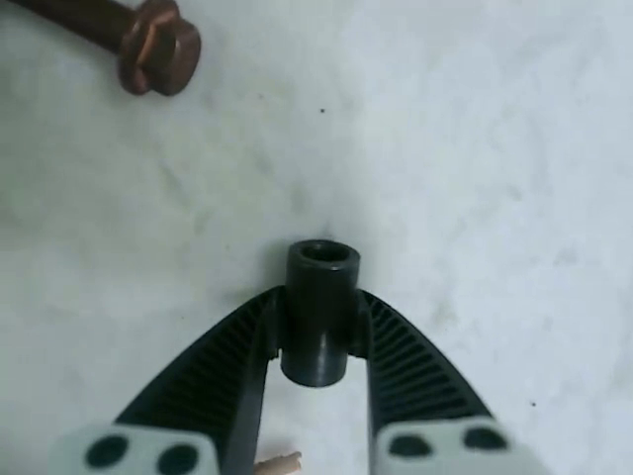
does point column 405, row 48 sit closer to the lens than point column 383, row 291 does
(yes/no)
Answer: Yes.
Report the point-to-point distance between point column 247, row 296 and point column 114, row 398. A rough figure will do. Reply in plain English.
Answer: I'd say 54 mm.
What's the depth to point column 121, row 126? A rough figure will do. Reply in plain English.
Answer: Depth: 108 mm.
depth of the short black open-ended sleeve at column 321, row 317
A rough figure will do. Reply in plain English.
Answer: The depth is 110 mm.
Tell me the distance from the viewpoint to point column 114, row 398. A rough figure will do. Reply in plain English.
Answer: Roughly 135 mm.
